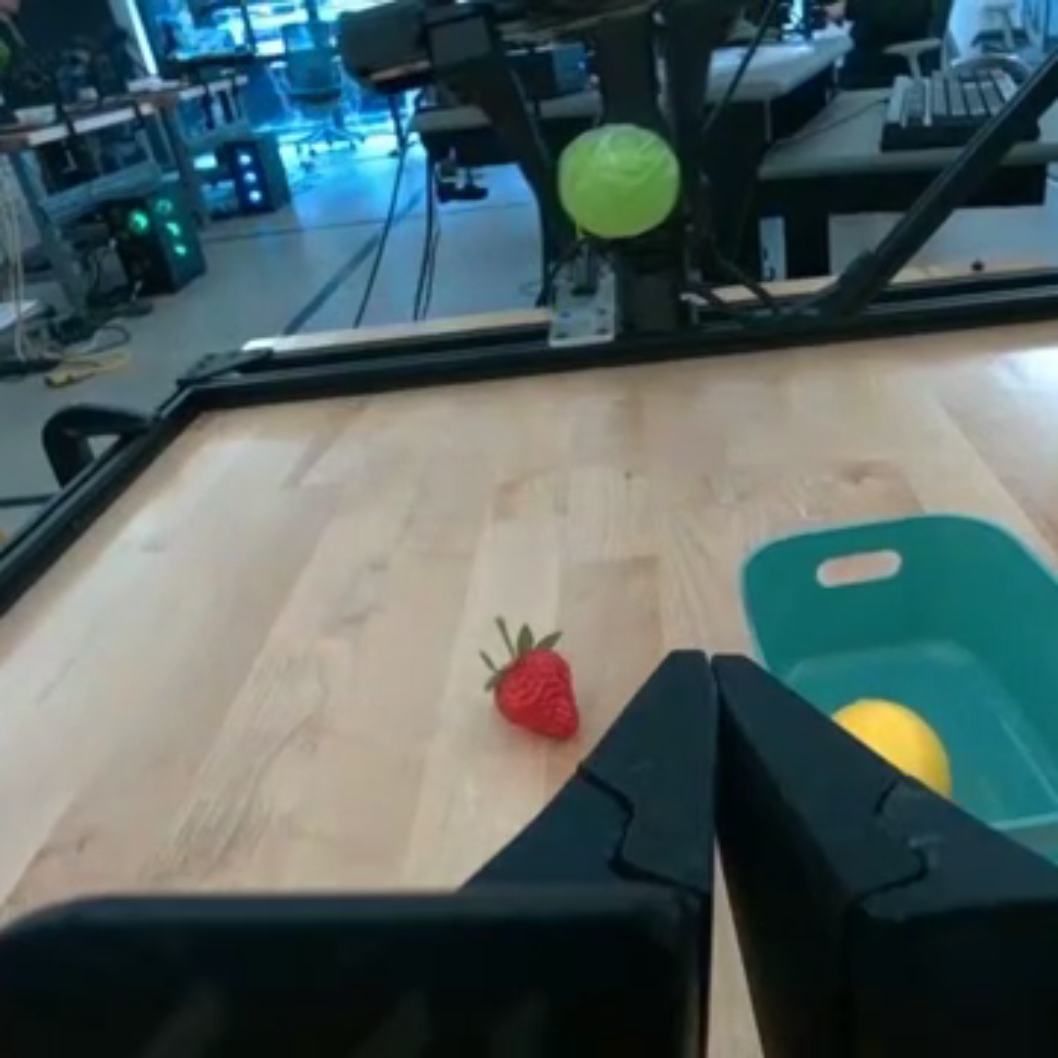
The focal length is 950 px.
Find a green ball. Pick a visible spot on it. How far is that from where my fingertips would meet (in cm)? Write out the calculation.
Where the fingertips would meet: pixel (718, 704), depth ≈ 11.0 cm
Green ball: pixel (618, 174), depth ≈ 36.2 cm
Forward = object depth − fingertip depth = 36.2 − 11.0 = 25.2 cm
Right of the fingertips ≈ -1.5 cm
Down from the fingertips ≈ -15.8 cm
Distance = √(forward² + right² + down²) = √(25.2² + (-1.5)² + (-15.8)²) = 29.8 cm
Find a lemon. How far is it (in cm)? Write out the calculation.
Position in the image: (889, 721)
Edge pixels: (853, 703), (951, 773)
Span in pixels = √((951 − 853)² + (773 − 703)²) = 120 px
Actual span ≈ 3.6 cm
Distance from the camera = focal length × actual span / span in pixels = 950 × 3.6 / 120 = 28.5 cm
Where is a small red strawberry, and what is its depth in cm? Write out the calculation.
Position in the image: (536, 695)
Edge pixels: (486, 687), (567, 672)
Span in pixels = √((567 − 486)² + (687 − 672)²) = 82 px
Actual span ≈ 3.3 cm
Distance from the camera = focal length × actual span / span in pixels = 950 × 3.3 / 82 = 38.2 cm
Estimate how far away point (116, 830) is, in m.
0.35
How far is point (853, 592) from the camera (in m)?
0.38
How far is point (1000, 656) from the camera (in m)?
0.35
